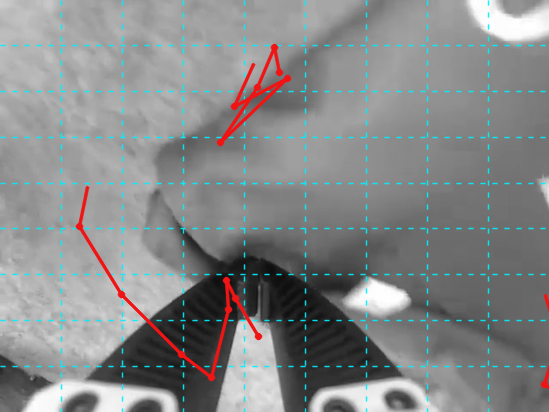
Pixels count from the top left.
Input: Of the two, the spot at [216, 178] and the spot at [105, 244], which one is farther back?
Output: The spot at [105, 244].
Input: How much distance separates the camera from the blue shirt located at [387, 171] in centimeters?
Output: About 12.1 cm.
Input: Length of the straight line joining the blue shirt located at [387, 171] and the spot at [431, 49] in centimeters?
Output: About 3.6 cm.
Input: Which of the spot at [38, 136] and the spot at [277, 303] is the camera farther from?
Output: The spot at [38, 136].
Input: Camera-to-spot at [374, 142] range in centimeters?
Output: About 11.6 cm.
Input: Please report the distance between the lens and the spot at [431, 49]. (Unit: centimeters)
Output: About 10.8 cm.
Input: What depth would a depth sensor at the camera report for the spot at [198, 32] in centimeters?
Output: About 11.3 cm.
